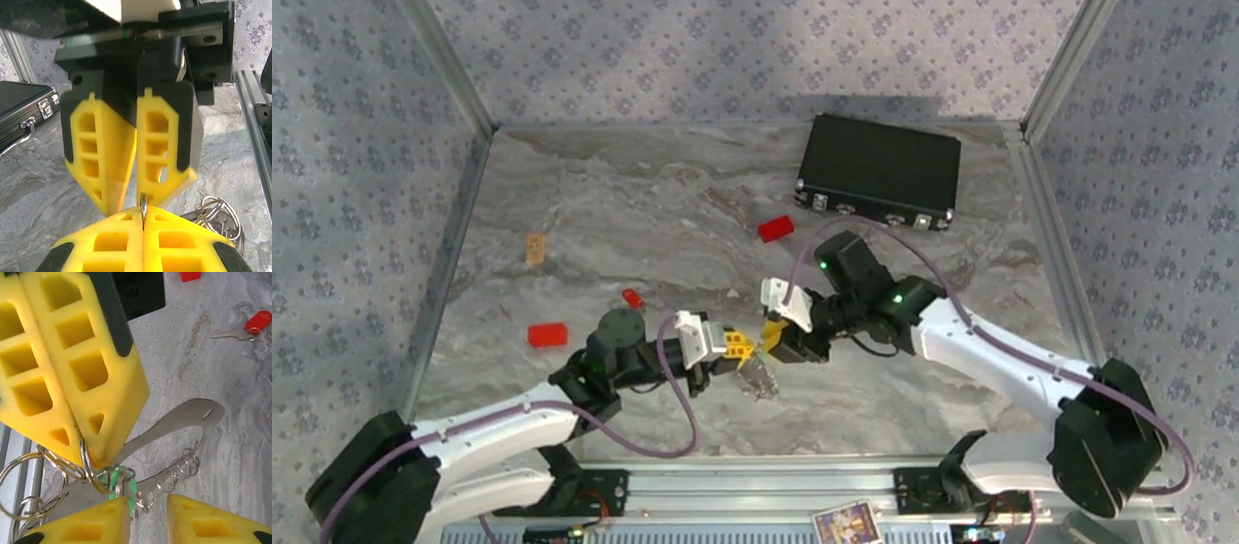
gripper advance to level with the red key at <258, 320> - 11 inches
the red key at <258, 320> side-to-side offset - 6 inches to the right
